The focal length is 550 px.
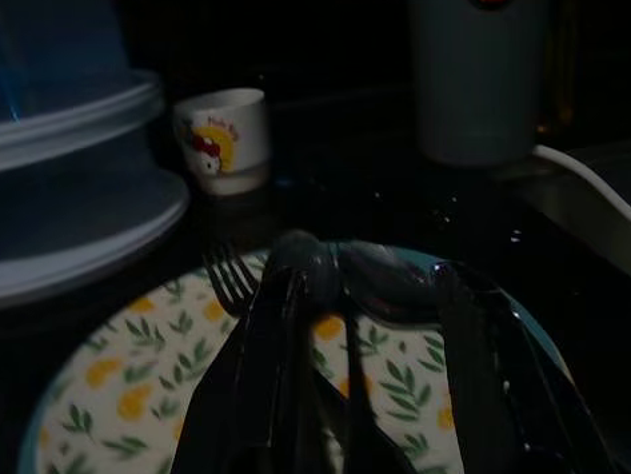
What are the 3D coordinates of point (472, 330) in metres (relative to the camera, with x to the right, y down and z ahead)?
(0.026, 0.015, 0.087)

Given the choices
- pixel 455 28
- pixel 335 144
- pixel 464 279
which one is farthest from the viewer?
pixel 335 144

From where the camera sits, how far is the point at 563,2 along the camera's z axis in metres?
0.507

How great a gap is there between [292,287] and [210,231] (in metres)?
0.336

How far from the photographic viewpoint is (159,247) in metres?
0.406

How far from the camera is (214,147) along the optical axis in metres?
0.480

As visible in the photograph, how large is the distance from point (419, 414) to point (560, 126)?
0.439 metres

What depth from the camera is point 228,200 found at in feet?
1.561

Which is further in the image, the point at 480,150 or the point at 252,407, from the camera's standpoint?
the point at 480,150

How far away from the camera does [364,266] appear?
28.9 centimetres

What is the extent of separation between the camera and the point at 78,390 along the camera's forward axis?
0.240 meters

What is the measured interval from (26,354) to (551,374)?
0.961 ft

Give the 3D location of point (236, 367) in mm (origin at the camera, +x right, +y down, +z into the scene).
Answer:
(-11, 19, 79)

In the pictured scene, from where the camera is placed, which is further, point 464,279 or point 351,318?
point 351,318

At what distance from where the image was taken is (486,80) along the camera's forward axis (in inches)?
18.10

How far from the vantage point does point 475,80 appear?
0.461 m

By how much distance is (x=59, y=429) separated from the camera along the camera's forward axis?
0.220m

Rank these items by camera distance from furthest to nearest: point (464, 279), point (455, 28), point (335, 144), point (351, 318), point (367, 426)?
point (335, 144)
point (455, 28)
point (351, 318)
point (367, 426)
point (464, 279)

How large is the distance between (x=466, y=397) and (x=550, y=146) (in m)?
0.507

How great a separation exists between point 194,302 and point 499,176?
327 millimetres

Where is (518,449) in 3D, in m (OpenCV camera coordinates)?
(0.025, 0.026, 0.066)

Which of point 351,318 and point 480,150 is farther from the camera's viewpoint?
point 480,150

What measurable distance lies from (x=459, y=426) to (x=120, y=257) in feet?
1.106
